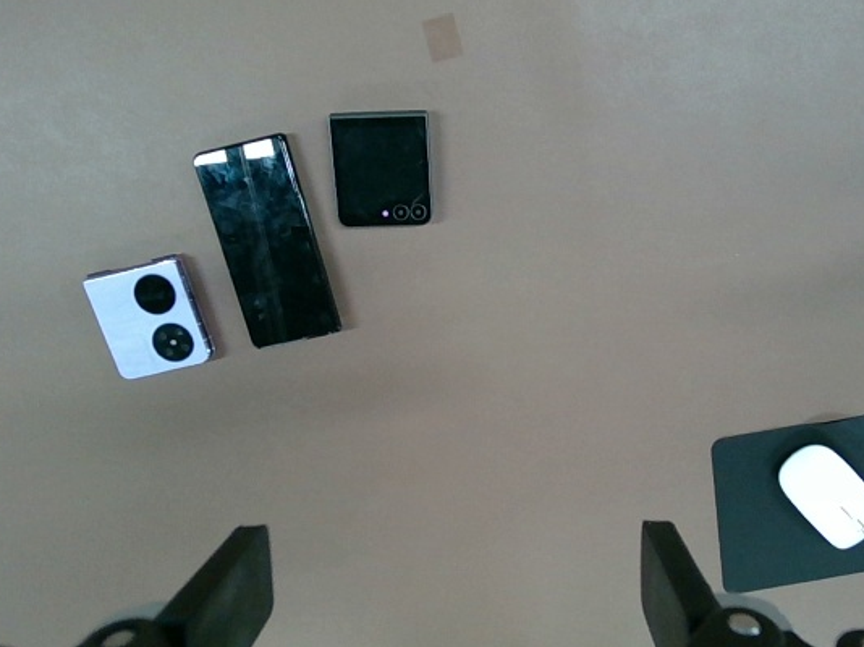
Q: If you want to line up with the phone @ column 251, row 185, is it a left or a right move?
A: left
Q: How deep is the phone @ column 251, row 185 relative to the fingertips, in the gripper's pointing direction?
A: 316 mm
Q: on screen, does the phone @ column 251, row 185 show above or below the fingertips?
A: above
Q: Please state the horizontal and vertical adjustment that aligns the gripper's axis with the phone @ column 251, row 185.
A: left by 176 mm, up by 120 mm
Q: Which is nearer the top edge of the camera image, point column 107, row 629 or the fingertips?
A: the fingertips
